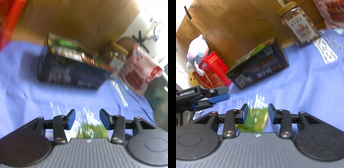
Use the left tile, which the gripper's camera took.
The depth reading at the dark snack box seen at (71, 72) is 22.0 cm.
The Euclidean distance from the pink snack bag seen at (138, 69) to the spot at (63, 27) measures 39.5 cm.
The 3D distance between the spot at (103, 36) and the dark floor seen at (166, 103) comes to 57.1 cm.
